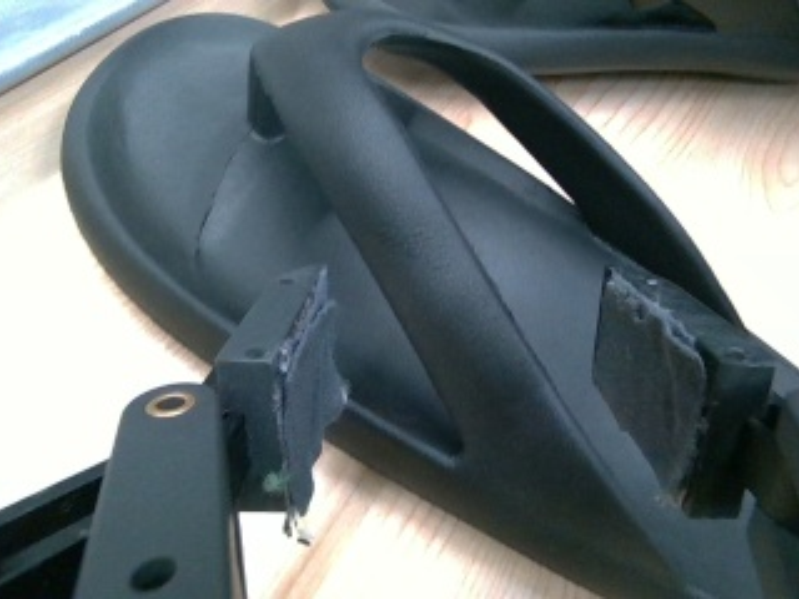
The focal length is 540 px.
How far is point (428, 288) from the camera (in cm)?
12.3
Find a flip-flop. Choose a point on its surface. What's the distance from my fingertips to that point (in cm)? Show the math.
Where the fingertips would meet: at (460, 309), depth ≈ 11.2 cm
Flip-flop: at (258, 165), depth ≈ 17.2 cm
Ahead = object depth − fingertip depth = 17.2 − 11.2 = 6.0 cm
Right of the fingertips ≈ -5.9 cm
Down from the fingertips ≈ -4.4 cm
Straight-line distance = √(ahead² + right² + down²) = √(6.0² + (-5.9)² + (-4.4)²) = 9.5 cm
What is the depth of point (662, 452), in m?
0.085
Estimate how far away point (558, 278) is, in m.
0.167
